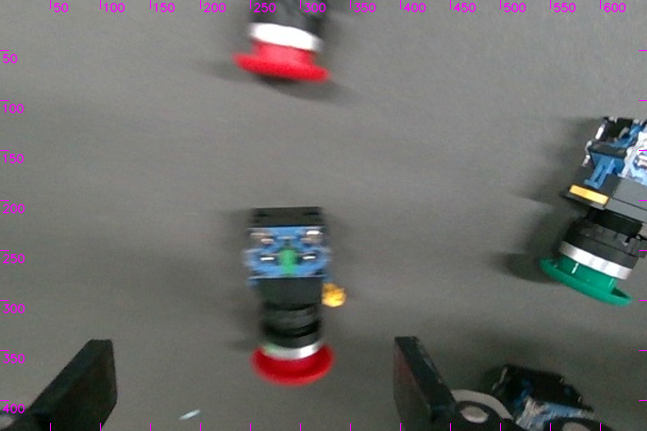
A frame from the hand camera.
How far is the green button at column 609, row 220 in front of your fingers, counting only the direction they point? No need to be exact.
Around 2 inches.
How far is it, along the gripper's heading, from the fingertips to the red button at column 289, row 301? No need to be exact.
Around 2 inches.
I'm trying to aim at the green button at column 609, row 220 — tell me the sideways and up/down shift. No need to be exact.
Right: 6 inches, up: 2 inches.
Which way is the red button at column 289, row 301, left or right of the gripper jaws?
Right.
